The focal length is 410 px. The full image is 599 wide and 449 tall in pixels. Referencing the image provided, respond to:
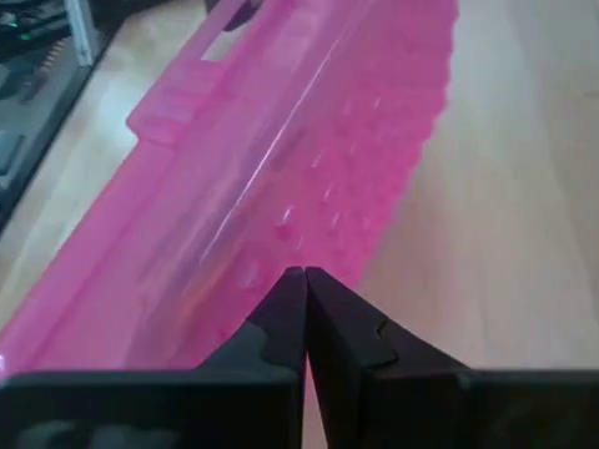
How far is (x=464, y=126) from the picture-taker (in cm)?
27.1

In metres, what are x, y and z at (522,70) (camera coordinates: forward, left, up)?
(0.281, -0.149, 0.104)

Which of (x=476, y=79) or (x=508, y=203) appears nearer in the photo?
(x=508, y=203)

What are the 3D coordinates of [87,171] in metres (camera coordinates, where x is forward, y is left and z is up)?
(0.389, 0.212, 0.053)

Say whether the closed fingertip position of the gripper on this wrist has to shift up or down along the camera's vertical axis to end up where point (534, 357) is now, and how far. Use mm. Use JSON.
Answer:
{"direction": "down", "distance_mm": 41}

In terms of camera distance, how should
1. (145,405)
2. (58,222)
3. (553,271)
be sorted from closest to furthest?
(145,405), (553,271), (58,222)

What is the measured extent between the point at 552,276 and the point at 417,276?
6.2 centimetres

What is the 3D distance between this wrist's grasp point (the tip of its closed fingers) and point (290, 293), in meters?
0.02

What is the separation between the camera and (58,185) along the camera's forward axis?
0.40 meters

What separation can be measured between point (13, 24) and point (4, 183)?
1.243 ft

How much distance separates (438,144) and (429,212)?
5.4 cm

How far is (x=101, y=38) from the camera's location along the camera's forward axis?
547 millimetres

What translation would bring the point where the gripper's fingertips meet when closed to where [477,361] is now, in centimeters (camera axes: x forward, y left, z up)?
(8.4, -8.0, -4.5)

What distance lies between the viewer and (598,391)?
1.40 inches

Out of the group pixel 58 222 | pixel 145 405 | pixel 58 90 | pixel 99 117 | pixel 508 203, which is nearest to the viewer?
pixel 145 405

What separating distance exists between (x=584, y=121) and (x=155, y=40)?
47.1 cm

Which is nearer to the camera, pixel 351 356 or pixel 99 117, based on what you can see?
pixel 351 356

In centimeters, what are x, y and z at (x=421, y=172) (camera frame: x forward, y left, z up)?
(26.1, -7.6, 3.3)

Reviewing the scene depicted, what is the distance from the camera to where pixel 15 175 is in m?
0.43

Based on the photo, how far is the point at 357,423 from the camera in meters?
0.07

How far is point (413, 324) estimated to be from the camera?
211 millimetres

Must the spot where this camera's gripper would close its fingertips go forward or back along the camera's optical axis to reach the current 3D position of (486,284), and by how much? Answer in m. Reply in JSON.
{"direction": "forward", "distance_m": 0.102}

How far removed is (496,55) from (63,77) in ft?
1.75

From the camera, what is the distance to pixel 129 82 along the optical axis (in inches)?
18.34

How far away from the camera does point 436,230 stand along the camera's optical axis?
237mm

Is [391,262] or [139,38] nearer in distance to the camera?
[391,262]

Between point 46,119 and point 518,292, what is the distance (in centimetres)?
53.1
